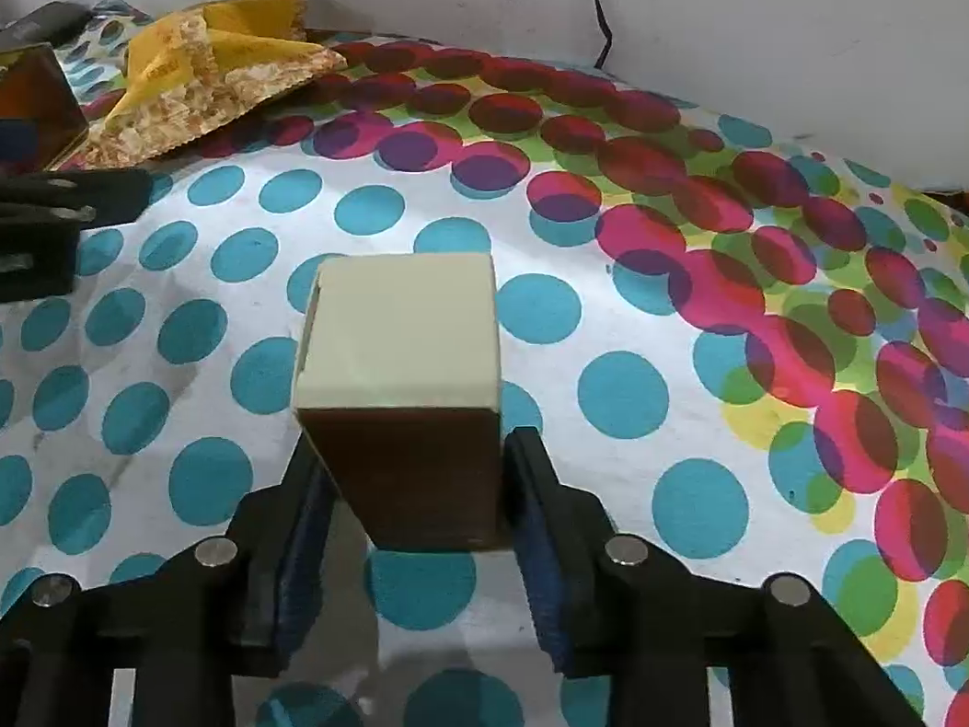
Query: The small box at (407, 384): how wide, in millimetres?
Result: Measured across, the small box at (407, 384) comes to 27 millimetres.
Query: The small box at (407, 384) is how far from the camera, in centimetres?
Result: From the viewpoint of this photo, the small box at (407, 384) is 7.4 centimetres away.
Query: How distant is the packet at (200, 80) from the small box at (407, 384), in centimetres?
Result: The segment joining the small box at (407, 384) and the packet at (200, 80) has a length of 18.7 centimetres.
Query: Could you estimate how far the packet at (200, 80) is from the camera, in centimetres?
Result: The depth of the packet at (200, 80) is 20.6 centimetres.
